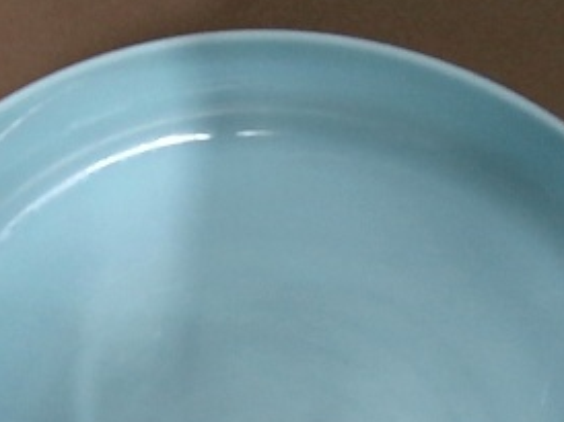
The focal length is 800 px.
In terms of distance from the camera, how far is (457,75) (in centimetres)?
13.9

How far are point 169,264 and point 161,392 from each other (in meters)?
0.026

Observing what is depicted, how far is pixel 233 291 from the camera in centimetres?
15.5

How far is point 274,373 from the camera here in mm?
155

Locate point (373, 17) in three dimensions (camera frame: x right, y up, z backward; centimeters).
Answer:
(1.7, 3.6, -15.6)

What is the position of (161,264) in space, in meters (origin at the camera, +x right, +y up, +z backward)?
(-0.023, -0.011, -0.155)

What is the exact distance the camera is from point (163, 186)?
153 mm

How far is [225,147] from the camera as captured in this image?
15.1 cm

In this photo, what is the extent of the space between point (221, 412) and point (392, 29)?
81mm

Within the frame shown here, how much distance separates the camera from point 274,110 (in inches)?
5.84

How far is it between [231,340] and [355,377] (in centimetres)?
2.5

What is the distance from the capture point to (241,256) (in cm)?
15.4

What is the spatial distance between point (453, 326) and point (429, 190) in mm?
26

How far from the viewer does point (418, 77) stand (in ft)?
0.462

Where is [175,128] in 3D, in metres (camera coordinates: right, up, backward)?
(-0.020, 0.015, -0.150)

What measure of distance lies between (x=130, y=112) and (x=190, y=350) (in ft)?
0.154

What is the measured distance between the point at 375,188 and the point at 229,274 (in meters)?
0.032

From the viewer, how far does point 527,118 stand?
0.138 m
